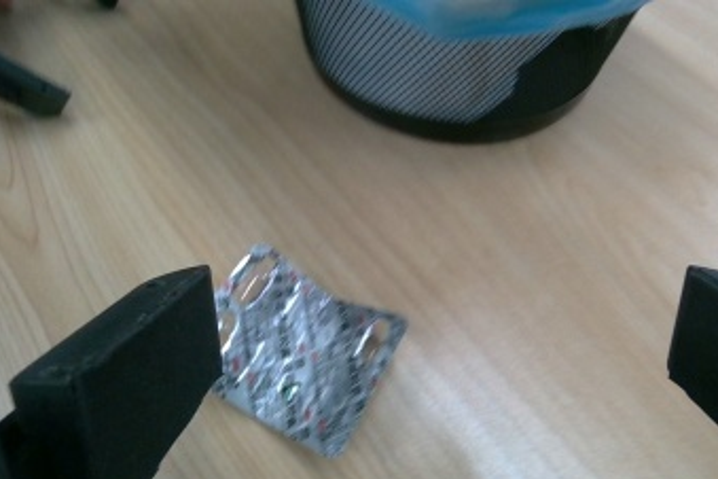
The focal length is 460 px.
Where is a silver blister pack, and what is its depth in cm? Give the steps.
Location: (310, 344)
Edges: (255, 416), (322, 291)
Apparent size = √((322 − 255)² + (416 − 291)²) = 142 px
Real size ≈ 5.7 cm
Depth = focal length × real size / apparent size = 460 × 5.7 / 142 = 18.5 cm
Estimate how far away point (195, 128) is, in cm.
25.3
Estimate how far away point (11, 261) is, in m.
0.209
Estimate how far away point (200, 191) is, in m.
0.232
